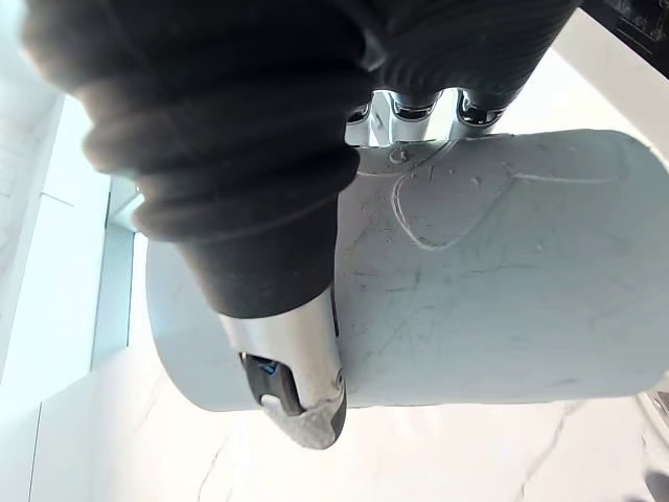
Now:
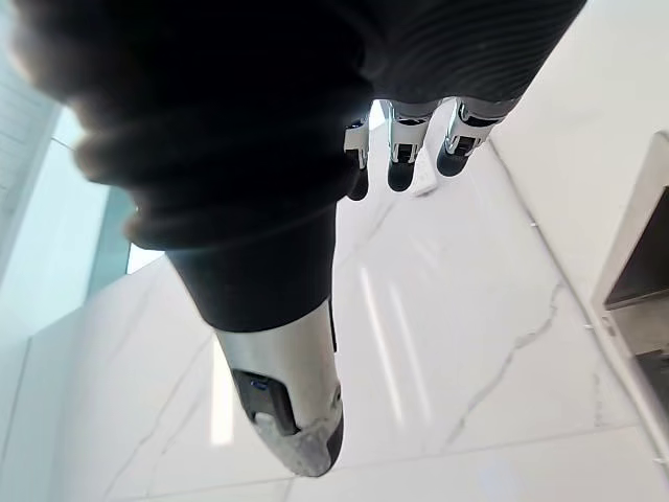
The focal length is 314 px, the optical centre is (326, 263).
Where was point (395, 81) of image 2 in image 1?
on the gripper
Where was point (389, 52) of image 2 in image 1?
on the gripper
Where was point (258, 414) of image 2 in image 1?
on the gripper
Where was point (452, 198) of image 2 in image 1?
hidden
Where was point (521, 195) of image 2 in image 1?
hidden
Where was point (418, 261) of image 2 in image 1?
hidden
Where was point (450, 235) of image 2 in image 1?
hidden
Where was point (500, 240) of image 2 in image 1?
hidden
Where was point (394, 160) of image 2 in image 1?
moved
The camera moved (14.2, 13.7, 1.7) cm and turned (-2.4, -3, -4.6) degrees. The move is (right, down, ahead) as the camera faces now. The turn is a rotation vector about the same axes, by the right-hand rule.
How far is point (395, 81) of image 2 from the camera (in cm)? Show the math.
Match in image 1: it moves with the camera, so can't triangulate
Depth ≈ 7.5 cm
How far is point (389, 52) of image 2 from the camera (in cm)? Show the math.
Match in image 1: it moves with the camera, so can't triangulate
Depth ≈ 6.3 cm
